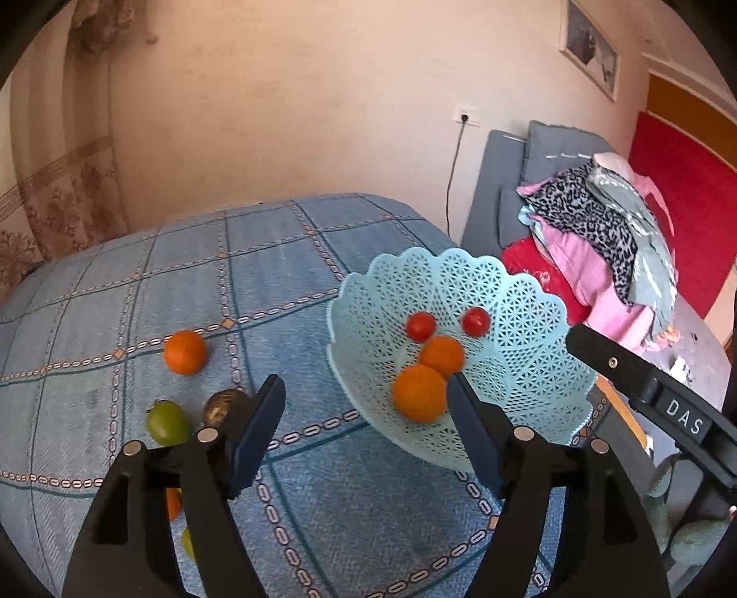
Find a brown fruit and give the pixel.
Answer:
[223,406]

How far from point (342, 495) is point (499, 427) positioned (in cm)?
13.1

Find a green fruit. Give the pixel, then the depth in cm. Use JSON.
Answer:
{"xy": [166, 422], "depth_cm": 14.6}

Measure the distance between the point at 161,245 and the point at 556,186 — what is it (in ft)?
5.218

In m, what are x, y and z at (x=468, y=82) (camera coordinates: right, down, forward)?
(0.485, -1.050, 0.967)

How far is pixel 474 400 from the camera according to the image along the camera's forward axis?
0.290ft

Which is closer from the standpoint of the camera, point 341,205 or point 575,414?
point 575,414

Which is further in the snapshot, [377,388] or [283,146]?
[283,146]

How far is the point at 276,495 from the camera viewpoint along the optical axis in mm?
148

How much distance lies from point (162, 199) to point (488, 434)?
1.202 metres

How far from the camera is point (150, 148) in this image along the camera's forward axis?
2.249 feet

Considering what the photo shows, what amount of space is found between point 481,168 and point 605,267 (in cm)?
84.0

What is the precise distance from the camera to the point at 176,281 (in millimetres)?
283

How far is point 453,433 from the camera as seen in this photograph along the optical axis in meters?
0.182

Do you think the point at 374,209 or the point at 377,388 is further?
the point at 374,209

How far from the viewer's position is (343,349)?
0.619 feet

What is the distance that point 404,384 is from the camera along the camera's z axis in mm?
181

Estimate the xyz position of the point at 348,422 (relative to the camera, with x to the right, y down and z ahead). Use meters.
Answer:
(-0.013, 0.086, 0.195)

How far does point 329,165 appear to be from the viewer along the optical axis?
1051mm

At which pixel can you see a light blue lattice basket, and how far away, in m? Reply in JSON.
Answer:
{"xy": [530, 318], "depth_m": 0.243}
